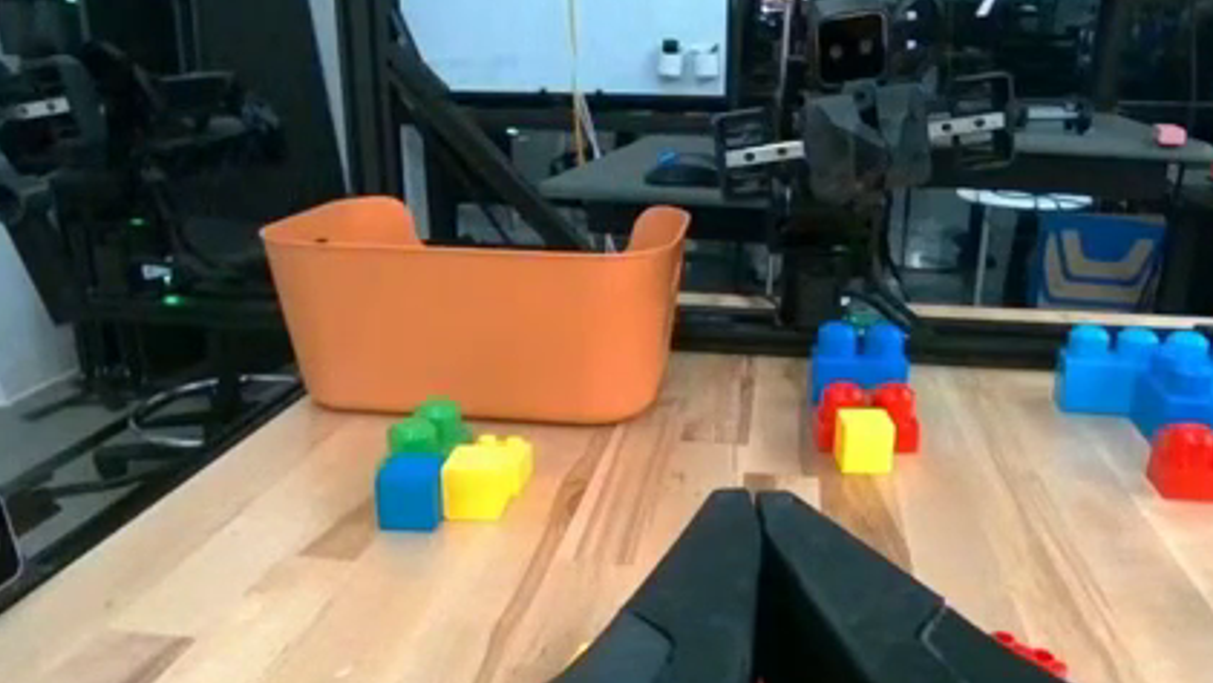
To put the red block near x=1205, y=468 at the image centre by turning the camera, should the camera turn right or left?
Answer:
right
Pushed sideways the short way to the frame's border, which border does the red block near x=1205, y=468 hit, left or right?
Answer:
right
